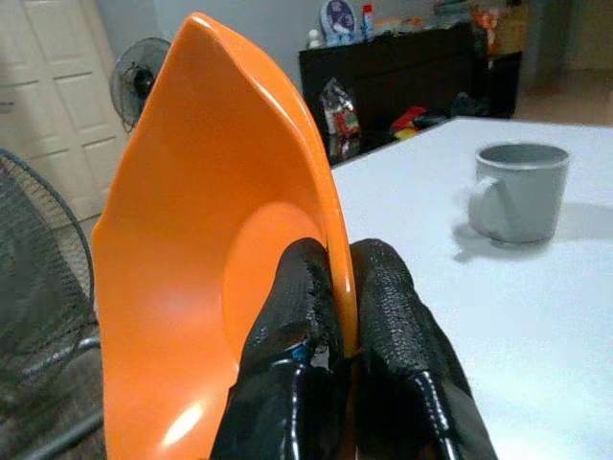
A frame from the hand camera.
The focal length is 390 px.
Q1. Q: distance between point (470, 229) and point (501, 239) (m)?
A1. 0.038 m

Q2. In terms of depth, which comes first from the camera: point (470, 229) or the mug at (516, 191)?
A2. The mug at (516, 191)

Q3. What's the depth to point (501, 239) (m)?
A3. 0.390 m

Q4. As seen in the photo, which lies farther from the camera: point (335, 276) or point (163, 103)?
A4. Point (163, 103)

Q5. From where this photo was taken, how far away is point (165, 401) (m)?
A5. 0.185 m

Q6. Compute the depth of point (541, 169) in camera coordinates. (in m)
A6. 0.344 m

Q7. Point (312, 302) is how far from the camera (m)?
A7. 0.064 m

Q8. How far would I have to move to get from point (335, 276) to the mug at (516, 191) in a straight line (m)?
A8. 0.344 m

